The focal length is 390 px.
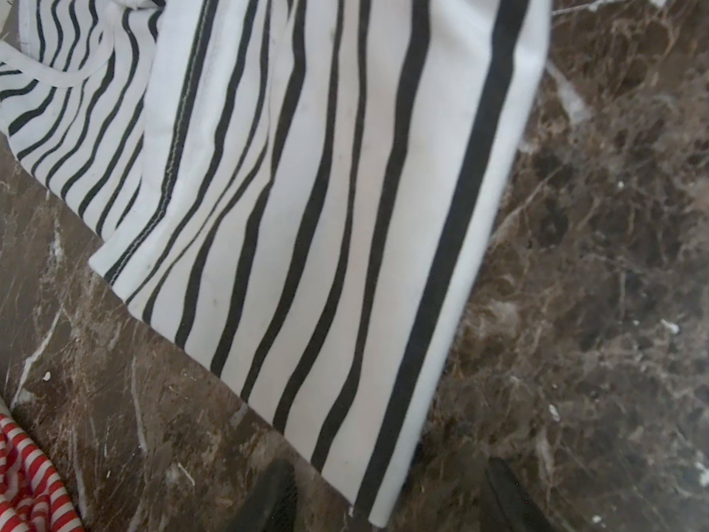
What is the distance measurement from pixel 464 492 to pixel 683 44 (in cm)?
13.4

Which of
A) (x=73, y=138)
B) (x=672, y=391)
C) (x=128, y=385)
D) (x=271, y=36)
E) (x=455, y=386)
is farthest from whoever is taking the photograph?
(x=73, y=138)

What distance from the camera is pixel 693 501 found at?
87 millimetres

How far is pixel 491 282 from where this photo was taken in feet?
0.382

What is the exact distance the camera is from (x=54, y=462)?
219 millimetres

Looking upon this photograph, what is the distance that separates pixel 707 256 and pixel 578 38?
0.069 m

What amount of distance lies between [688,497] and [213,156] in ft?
0.649

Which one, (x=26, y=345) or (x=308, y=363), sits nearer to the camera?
(x=308, y=363)

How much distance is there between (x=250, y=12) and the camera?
171mm

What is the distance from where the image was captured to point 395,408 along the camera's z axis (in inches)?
4.96

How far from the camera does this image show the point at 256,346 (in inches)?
6.26

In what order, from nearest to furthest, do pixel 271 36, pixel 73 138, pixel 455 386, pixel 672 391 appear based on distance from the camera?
pixel 672 391 < pixel 455 386 < pixel 271 36 < pixel 73 138

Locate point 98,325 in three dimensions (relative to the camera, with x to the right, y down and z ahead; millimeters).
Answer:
(-132, 29, 214)

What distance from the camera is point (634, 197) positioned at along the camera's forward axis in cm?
10.0

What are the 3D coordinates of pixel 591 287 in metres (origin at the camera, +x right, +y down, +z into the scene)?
(0.067, 0.006, 0.103)

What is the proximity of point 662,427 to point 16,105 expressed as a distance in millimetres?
383

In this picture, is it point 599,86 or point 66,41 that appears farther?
point 66,41

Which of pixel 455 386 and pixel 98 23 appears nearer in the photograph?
pixel 455 386

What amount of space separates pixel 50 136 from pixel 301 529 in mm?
261

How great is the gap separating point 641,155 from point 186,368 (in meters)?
0.185

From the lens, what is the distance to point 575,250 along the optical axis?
106 mm

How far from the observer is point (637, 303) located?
97 mm

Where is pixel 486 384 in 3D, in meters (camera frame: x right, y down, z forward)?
(0.040, 0.034, 0.114)
